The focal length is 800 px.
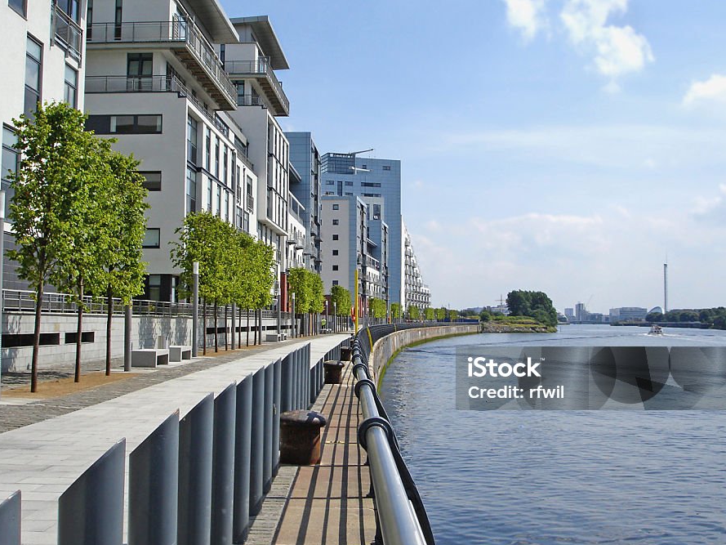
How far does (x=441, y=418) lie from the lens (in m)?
26.3

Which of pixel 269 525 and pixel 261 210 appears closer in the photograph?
pixel 269 525

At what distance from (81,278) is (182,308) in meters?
19.9

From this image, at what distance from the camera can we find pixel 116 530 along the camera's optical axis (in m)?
2.78

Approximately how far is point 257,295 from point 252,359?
41.4 feet

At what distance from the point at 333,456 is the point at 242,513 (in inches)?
139

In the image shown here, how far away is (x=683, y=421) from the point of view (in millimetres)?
27964

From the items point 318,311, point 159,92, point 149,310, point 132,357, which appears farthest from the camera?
point 318,311

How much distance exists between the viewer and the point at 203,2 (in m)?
49.0

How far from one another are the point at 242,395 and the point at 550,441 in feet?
57.9

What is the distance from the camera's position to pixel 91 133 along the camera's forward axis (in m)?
20.0

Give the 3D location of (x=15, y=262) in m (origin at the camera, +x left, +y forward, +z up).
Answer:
(11.00, 25.48, 0.31)

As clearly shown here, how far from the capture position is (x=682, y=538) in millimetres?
12752

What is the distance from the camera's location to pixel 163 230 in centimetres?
4237

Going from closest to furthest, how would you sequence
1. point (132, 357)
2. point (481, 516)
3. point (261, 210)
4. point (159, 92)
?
point (481, 516) < point (132, 357) < point (159, 92) < point (261, 210)

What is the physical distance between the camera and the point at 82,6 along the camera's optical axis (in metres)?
30.3

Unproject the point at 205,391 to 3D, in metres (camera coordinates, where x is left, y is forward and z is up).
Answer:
(3.35, 17.09, -2.54)

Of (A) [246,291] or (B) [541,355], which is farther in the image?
(B) [541,355]

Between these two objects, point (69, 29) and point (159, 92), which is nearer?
point (69, 29)

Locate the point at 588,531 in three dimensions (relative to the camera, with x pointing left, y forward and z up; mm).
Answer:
(-3626, 12835, -4165)

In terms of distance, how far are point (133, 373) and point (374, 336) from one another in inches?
1311

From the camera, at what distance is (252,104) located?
64.0m

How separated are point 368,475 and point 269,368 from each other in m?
1.52
